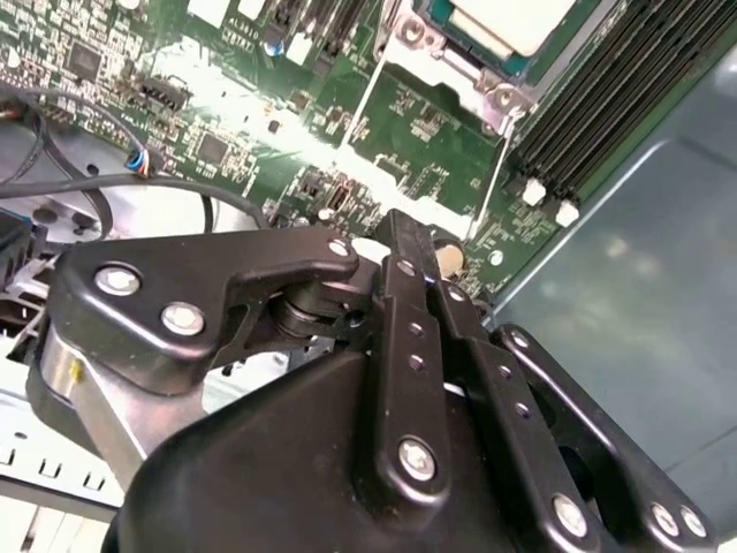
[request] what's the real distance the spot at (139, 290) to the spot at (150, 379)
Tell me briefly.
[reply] Around 0.5 in.
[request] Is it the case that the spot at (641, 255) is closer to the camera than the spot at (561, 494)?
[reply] No.
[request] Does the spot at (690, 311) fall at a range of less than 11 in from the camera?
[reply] Yes.
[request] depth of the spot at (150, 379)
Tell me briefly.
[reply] Estimated at 2.6 in.
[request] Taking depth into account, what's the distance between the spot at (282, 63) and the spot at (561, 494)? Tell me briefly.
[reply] Straight line: 7.0 in.
